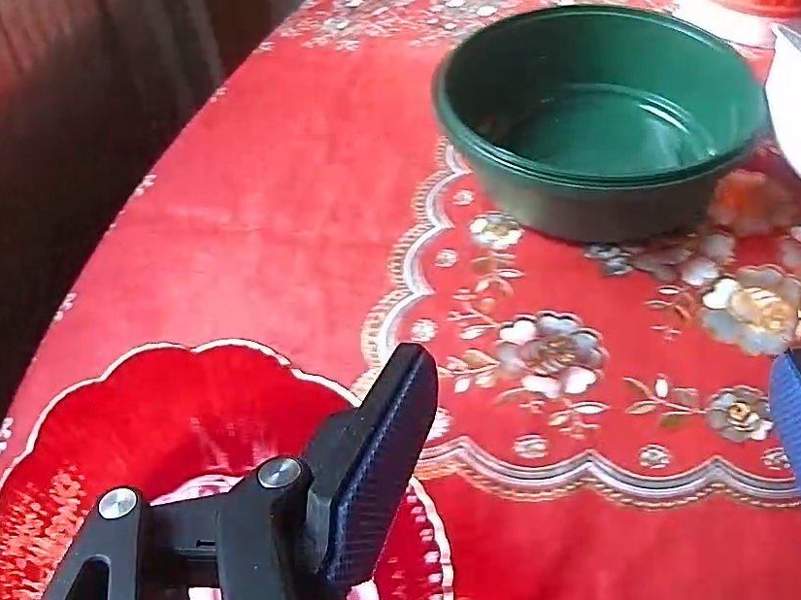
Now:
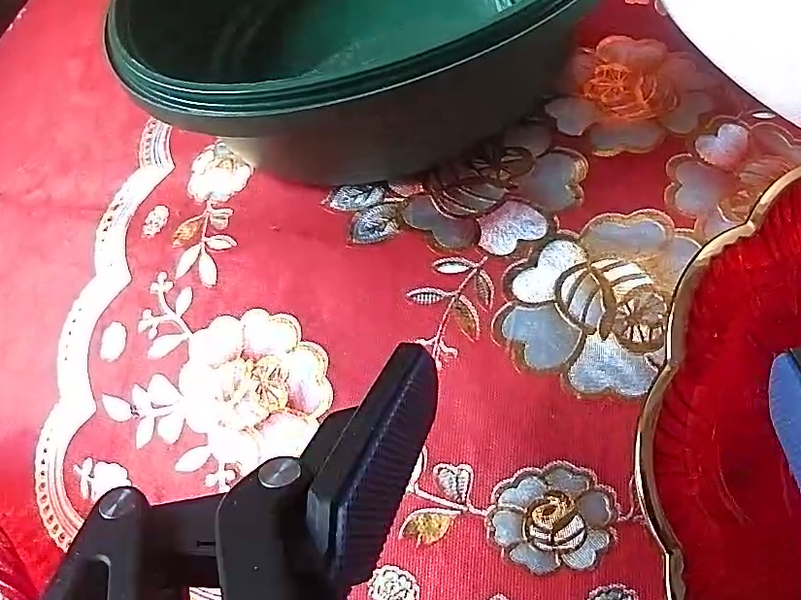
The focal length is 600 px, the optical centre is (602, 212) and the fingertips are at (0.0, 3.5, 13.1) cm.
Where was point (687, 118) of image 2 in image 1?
[784, 217]
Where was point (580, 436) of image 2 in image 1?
[751, 373]
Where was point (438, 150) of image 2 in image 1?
[650, 229]
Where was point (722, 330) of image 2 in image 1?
out of view
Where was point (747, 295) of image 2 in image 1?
out of view
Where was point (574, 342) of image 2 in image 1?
[740, 327]
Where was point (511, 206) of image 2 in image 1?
[697, 260]
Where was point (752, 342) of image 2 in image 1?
out of view
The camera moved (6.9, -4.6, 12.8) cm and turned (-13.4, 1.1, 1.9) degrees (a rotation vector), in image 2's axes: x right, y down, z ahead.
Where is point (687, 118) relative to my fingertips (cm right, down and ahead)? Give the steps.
In image 1: (784, 217)
Lens distortion: too large to triangulate
Depth by eye ≈ 19.5 cm
Right of the camera = (x − centre x) × depth / focal length = (687 − 602) × 19.5 / 600 = 2.8 cm
Down from the camera = (y − centre y) × depth / focal length = (118 − 212) × 19.5 / 600 = -3.1 cm
From the fingertips = (right, down, depth) − fingertips = (2.8, -3.1, 19.5) − (0.0, 3.5, 13.1) = (2.8, -6.6, 6.4) cm
Between the fingers? no
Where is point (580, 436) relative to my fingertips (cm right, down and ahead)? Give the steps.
In image 1: (751, 373)
Lens distortion: small
With the camera's turn undone = (751, 373) rotated by (13.4, -1.1, -1.9) degrees = (737, 224)
Disparity in y = 224 − 436 = -212 px
Pixels from centre = 224 − 212 = 12 px
Depth = (focal length × move down − pixels from centre × move ahead) / disparity = (600 × (-4.6) − 12 × 12.8) / (-212) = (-2760 − 153.6) / (-212) = -2913.6 / (-212) = 13.7 cm
Right of the camera ≈ -0.5 cm
Down from the camera ≈ 5.4 cm
From the fingertips = (right, down, depth) − fingertips = (-0.5, 5.4, 13.7) − (0.0, 3.5, 13.1) = (-0.5, 1.9, 0.6) cm
Between the fingers? no
